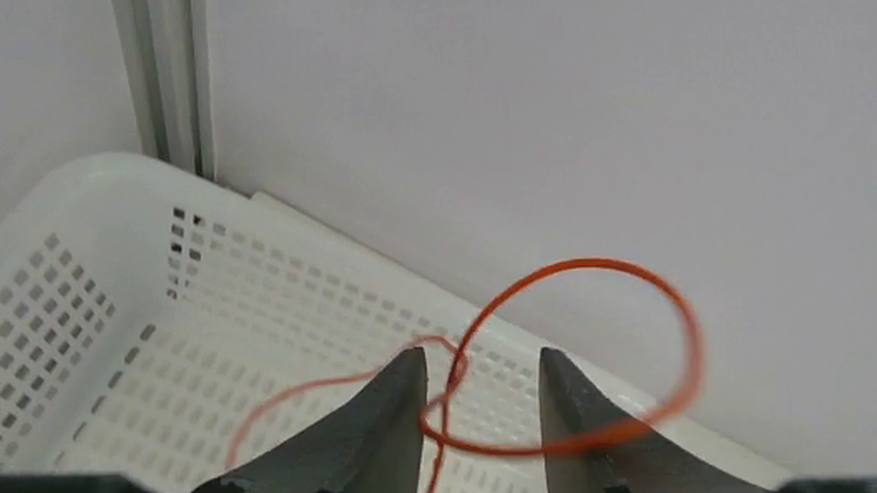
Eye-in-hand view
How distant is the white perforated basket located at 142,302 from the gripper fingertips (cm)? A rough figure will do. around 32 centimetres
